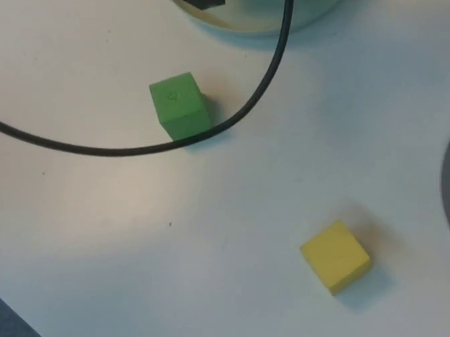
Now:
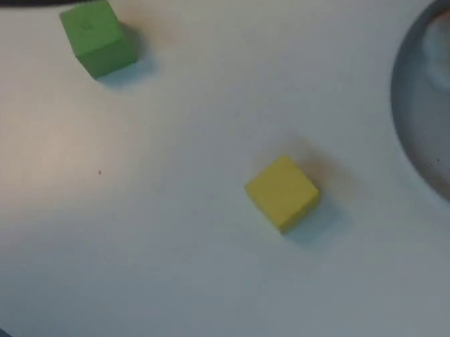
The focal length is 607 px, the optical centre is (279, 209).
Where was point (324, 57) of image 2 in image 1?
[384, 135]
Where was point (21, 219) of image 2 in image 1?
[96, 261]
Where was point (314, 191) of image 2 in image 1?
[366, 258]
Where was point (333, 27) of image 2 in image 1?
[395, 108]
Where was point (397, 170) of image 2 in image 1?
[446, 247]
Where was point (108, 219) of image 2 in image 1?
[171, 268]
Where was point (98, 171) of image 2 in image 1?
[168, 224]
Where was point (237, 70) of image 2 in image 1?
[301, 141]
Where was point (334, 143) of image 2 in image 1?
[386, 215]
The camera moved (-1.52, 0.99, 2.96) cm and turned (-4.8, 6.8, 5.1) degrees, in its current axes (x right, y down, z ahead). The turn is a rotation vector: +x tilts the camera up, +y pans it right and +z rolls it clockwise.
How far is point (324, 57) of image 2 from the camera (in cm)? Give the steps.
Match in image 1: (384, 135)
Lens distortion: small
With the camera's turn undone = (384, 135) rotated by (4.8, -6.8, -5.1) degrees = (303, 78)
Parallax in x = 303 − 324 = -21 px
Pixels from centre = 303 − 279 = 24 px
Depth = (focal length × move right − pixels from centre × move ahead) ÷ parallax = (607 × (-1.52) − 24 × 2.96) ÷ (-21) = (-922.64 − 71.04) ÷ (-21) = -993.68 ÷ (-21) = 47.3 cm
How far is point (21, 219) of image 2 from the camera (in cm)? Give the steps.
Match in image 1: (96, 261)
Lens distortion: small
With the camera's turn undone = (96, 261) rotated by (4.8, -6.8, -5.1) degrees = (19, 231)
Parallax in y = 231 − 219 = 12 px
Pixels from centre = 231 − 209 = 22 px
Depth = (focal length × move down − pixels from centre × move ahead) ÷ parallax = (607 × 0.99 − 22 × 2.96) ÷ 12 = (600.93 − 65.12) ÷ 12 = 535.81 ÷ 12 = 44.7 cm
